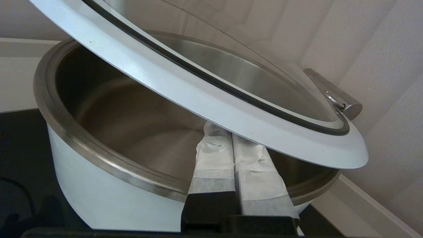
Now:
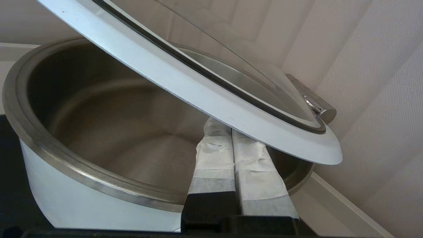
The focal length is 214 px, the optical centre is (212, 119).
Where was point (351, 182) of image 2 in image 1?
[375, 180]
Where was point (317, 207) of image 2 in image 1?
[340, 205]
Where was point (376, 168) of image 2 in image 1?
[403, 166]
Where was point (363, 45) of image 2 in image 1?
[392, 38]
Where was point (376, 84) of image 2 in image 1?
[405, 78]
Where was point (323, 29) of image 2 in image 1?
[347, 22]
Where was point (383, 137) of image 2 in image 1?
[411, 133]
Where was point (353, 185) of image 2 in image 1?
[376, 183]
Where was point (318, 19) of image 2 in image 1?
[342, 11]
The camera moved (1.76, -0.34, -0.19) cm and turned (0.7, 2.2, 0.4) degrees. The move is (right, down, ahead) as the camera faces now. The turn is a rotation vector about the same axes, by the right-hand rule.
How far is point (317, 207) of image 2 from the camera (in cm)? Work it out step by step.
Match in image 1: (340, 205)
Lens distortion: small
Without the rotation = (340, 205) rotated by (-0.7, -2.2, -0.4) degrees = (330, 205)
Parallax in x = 330 - 317 = 13 px
Pixels from centre = 330 - 212 = 118 px
Depth = (focal length * move right - pixels from centre * move ahead) / parallax = (214 * 1.76 - 118 * (-0.19)) / 13 = (376.64 - (-22.42)) / 13 = 399.06 / 13 = 30.7 cm
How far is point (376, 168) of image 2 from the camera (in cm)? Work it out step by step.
Match in image 1: (403, 166)
Lens distortion: small
Without the rotation = (403, 166) rotated by (-0.7, -2.2, -0.4) degrees = (390, 166)
Parallax in x = 390 - 376 = 14 px
Pixels from centre = 390 - 212 = 178 px
Depth = (focal length * move right - pixels from centre * move ahead) / parallax = (214 * 1.76 - 178 * (-0.19)) / 14 = (376.64 - (-33.82)) / 14 = 410.46 / 14 = 29.3 cm
